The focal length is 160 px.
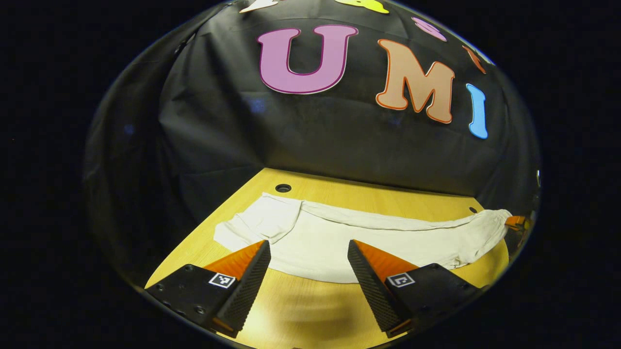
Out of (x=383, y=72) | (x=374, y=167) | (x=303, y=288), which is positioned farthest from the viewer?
(x=374, y=167)

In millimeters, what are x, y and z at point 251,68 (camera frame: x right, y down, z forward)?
(-190, -400, 356)

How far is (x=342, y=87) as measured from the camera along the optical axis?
0.37 metres

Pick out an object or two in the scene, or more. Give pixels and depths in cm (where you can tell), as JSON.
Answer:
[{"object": "table", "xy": [301, 310]}, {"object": "white trousers", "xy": [378, 237], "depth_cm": 33.1}]

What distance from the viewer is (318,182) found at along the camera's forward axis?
1.874 ft

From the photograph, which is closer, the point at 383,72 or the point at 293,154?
the point at 383,72

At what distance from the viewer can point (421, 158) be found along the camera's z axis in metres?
0.45

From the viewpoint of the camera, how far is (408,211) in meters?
0.43

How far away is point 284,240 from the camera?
0.32 m

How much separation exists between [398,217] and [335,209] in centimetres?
19.2

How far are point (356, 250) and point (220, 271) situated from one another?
0.372 ft

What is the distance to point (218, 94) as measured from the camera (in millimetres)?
413

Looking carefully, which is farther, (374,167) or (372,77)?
(374,167)

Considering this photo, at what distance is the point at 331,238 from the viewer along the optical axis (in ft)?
1.08

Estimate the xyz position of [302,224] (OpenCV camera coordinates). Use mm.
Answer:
(-19, 133, 369)

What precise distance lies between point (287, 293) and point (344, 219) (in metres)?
0.25

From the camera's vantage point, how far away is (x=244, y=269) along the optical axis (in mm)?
86

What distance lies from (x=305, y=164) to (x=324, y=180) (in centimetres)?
10.0
